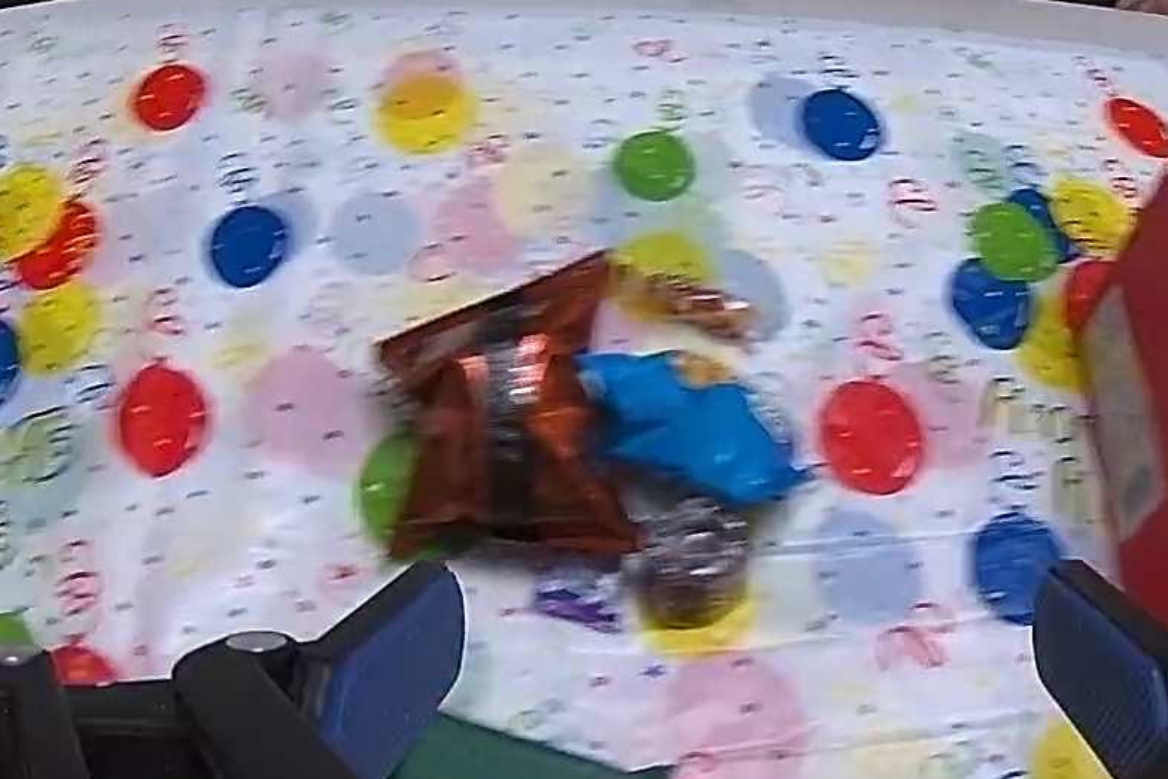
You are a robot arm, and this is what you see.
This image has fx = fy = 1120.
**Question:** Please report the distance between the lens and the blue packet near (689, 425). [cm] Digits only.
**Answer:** 35.4

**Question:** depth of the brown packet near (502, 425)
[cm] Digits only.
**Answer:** 32.6

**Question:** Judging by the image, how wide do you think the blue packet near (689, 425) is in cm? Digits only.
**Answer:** 3.6

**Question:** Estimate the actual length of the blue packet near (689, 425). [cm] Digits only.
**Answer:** 7.1

